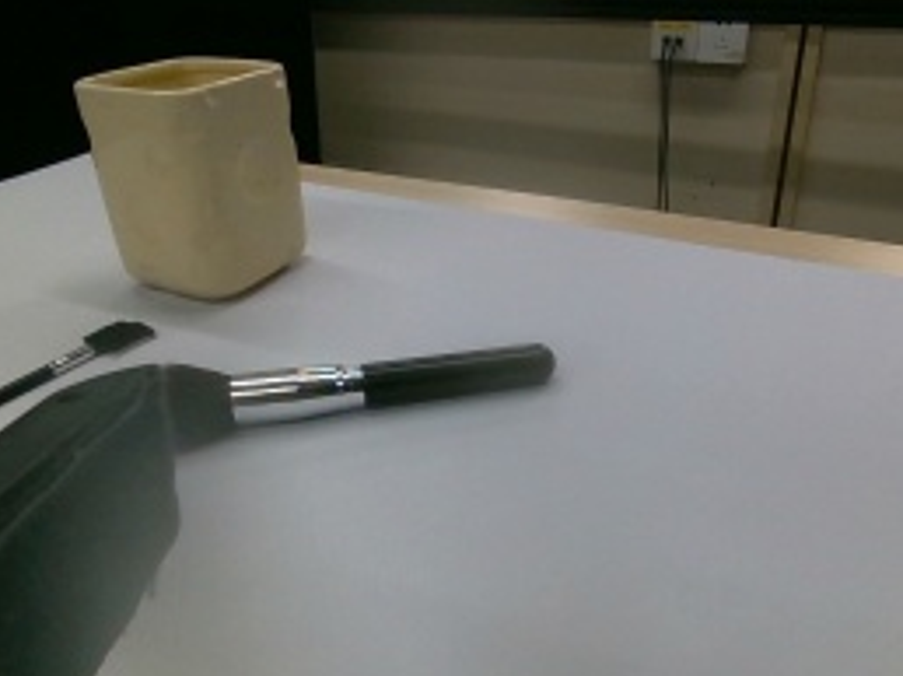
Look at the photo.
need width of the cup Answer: About 0.096 metres.
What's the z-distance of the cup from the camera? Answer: About 0.346 metres.
